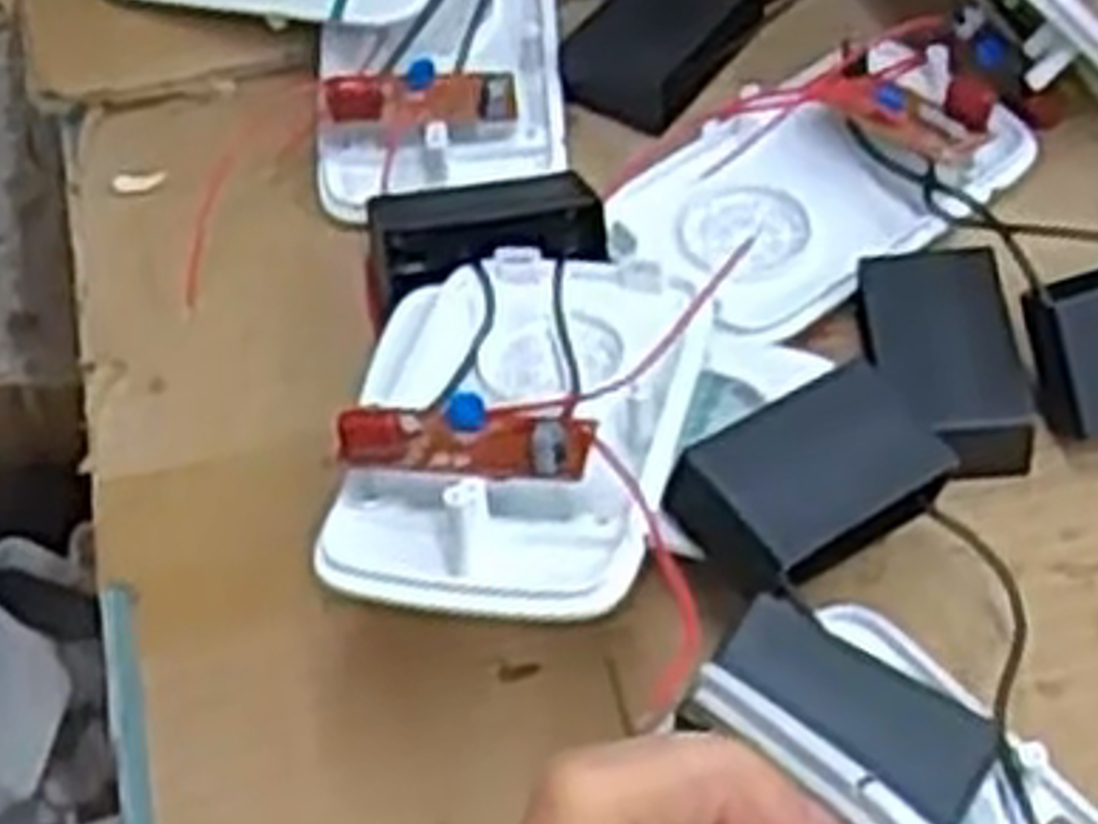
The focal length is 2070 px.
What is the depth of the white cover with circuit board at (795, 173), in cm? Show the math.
Opposite edges: (632, 262), (946, 45)
True size ~ 8.4 cm
Apparent size = sqrt((946 - 632)**2 + (262 - 45)**2) = 382 px
Depth = focal length * true size / apparent size = 2070 * 8.4 / 382 = 45.5 cm
